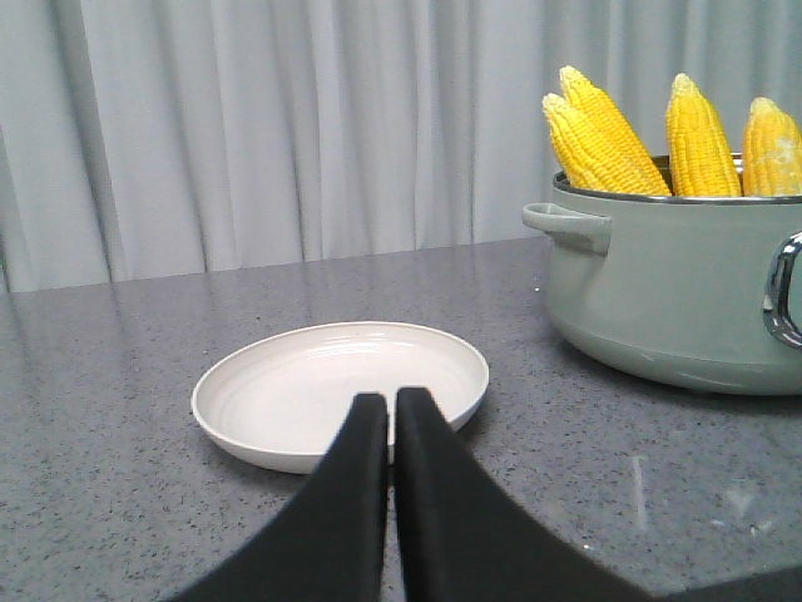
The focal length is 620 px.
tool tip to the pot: 315 mm.
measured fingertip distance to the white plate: 325 mm.
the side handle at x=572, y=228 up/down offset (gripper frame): 50 mm down.
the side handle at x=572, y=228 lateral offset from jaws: 125 mm to the right.
